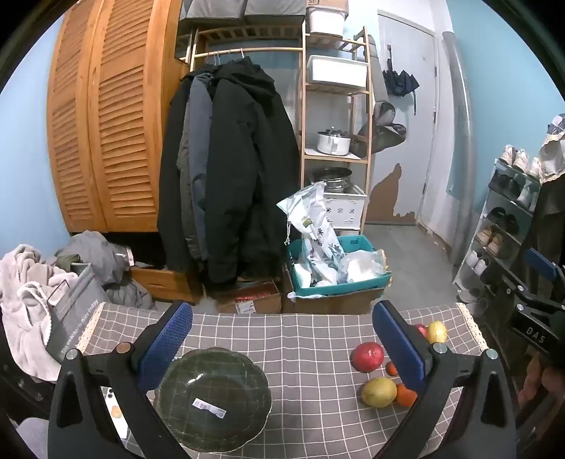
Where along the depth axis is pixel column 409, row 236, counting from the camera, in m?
Its depth is about 1.684 m.

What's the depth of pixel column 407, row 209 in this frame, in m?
Around 1.785 m.

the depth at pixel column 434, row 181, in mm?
About 1547 mm from the camera.

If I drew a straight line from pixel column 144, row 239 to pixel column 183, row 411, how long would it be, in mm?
approx 920 mm

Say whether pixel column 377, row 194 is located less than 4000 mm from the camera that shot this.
Yes

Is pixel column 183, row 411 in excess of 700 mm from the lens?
No

